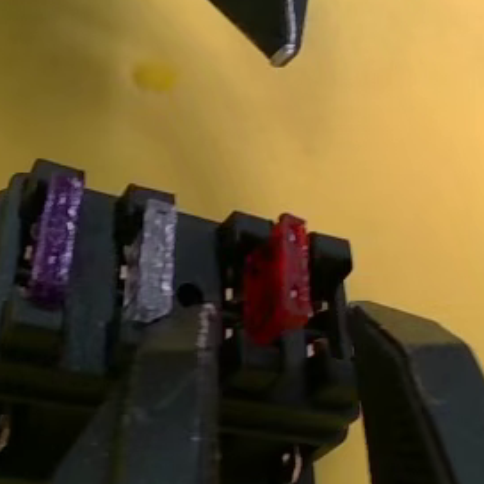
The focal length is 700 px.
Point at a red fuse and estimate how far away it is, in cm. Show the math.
Position in the image: (276, 276)
Opposite edges: (277, 225), (277, 338)
Apparent size = 338 − 225 = 113 px
Real size ≈ 1.9 cm
Distance = focal length × real size ÷ apparent size = 700 × 1.9 ÷ 113 = 11.8 cm
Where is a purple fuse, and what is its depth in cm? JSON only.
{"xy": [54, 232], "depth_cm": 10.8}
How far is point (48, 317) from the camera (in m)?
0.101
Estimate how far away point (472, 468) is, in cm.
6.4
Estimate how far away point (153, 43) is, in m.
0.175
